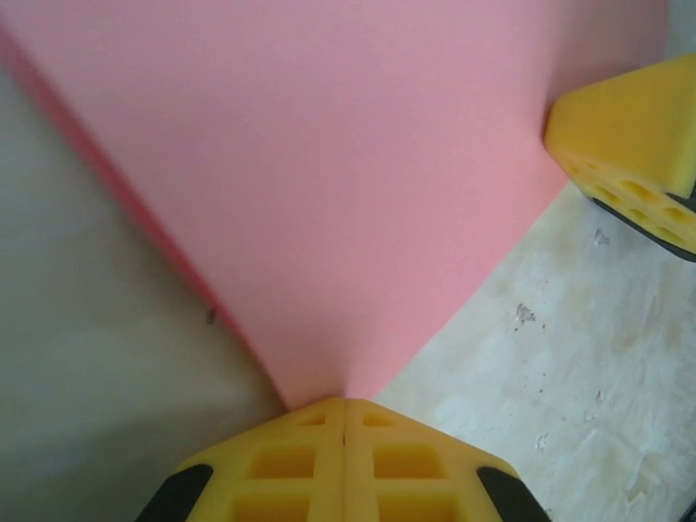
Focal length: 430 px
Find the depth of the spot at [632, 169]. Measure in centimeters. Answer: 10.2 centimetres
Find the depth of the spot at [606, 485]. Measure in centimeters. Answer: 20.2 centimetres
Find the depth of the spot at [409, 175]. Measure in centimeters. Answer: 9.6 centimetres
